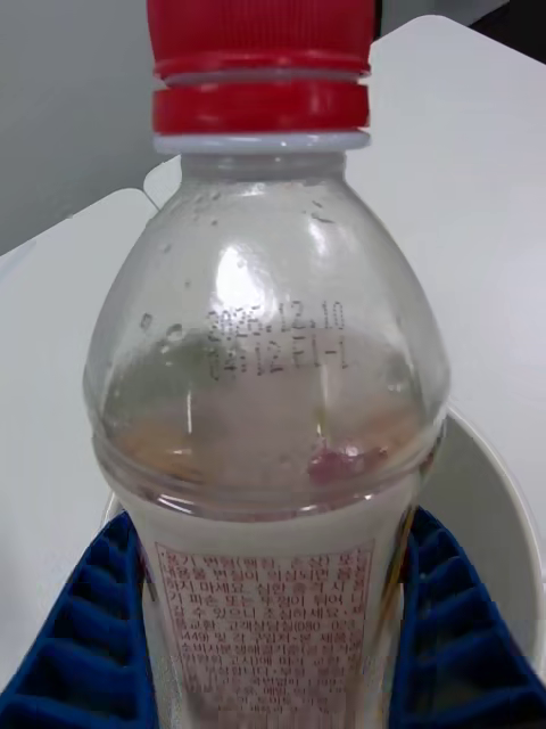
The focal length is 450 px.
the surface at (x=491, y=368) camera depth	18.4 inches
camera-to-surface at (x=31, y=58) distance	37.3 inches
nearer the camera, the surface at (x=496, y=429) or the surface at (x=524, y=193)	The surface at (x=496, y=429)
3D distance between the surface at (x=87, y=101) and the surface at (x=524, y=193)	38.6 inches
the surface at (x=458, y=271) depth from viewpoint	20.7 inches
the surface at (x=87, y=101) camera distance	41.0 inches
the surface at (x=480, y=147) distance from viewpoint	24.0 inches
